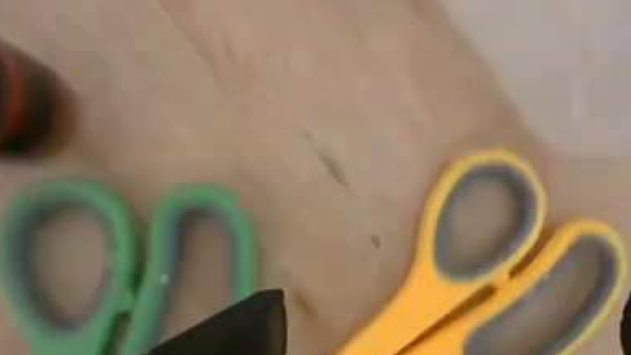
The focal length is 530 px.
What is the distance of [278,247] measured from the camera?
7.12 inches

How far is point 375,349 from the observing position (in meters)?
0.180

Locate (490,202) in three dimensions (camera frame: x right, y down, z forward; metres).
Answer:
(0.063, 0.009, 0.184)

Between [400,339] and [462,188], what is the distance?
0.190 ft

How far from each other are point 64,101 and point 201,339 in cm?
12.4

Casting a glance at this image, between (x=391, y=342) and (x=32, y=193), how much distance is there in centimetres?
12.3

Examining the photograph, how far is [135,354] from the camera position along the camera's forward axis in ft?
0.572

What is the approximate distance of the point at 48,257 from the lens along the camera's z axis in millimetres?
178

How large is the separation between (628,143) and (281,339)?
157 millimetres

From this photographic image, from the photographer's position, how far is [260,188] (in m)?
0.181

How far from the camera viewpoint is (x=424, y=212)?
18.3 cm

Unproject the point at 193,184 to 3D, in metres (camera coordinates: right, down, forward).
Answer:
(-0.038, 0.003, 0.179)

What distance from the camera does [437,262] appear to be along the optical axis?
18.2cm

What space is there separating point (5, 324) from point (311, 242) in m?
0.097

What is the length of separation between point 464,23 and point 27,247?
0.526ft

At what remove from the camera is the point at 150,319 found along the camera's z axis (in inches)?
6.86

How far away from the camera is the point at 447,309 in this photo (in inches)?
7.08

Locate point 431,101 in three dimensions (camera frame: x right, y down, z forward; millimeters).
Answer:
(41, -27, 184)
